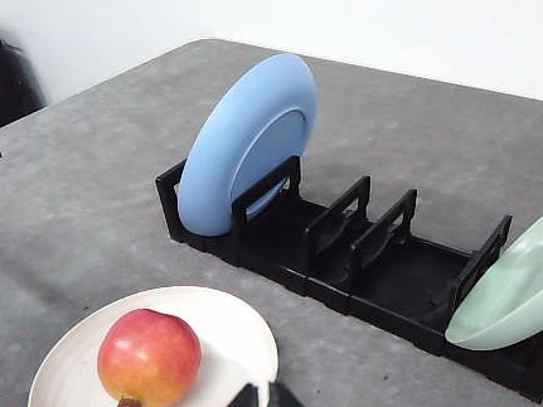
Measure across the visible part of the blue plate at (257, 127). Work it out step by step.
Real size ≈ 18.3 cm
Opposite edges: (179, 213), (310, 73)
Apparent size = √((310 - 179)² + (213 - 73)²) = 192 px
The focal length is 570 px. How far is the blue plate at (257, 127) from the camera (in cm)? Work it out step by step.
Depth = focal length · real size / apparent size = 570 · 18.3 / 192 = 54.3 cm
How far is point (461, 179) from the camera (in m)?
0.663
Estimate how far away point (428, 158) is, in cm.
70.6
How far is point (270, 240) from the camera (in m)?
0.601
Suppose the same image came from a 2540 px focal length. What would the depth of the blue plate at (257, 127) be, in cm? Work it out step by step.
Depth = focal length · real size / apparent size = 2540 · 18.3 / 192 = 242.1 cm
